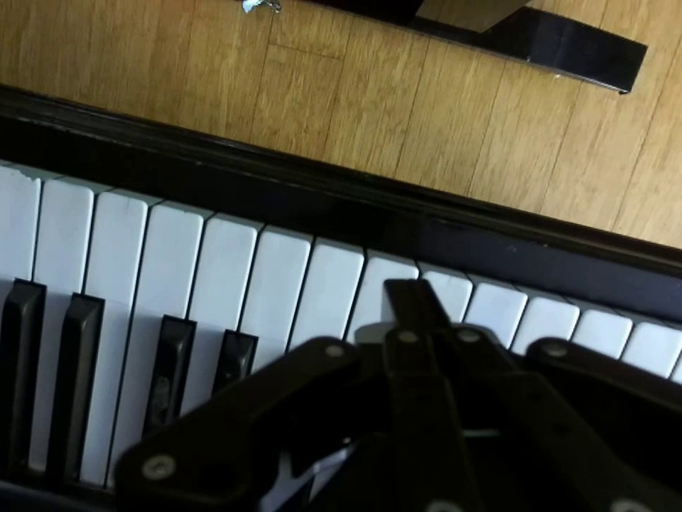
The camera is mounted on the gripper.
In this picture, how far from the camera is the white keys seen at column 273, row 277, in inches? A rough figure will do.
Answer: The depth is 9 in.
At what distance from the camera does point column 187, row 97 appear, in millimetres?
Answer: I'd say 944 mm.
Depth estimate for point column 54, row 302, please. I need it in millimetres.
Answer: Maybe 228 mm.
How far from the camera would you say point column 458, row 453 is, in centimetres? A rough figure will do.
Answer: Estimated at 8 cm.
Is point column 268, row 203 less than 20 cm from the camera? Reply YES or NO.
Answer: NO
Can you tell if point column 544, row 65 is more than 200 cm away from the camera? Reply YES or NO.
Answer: NO
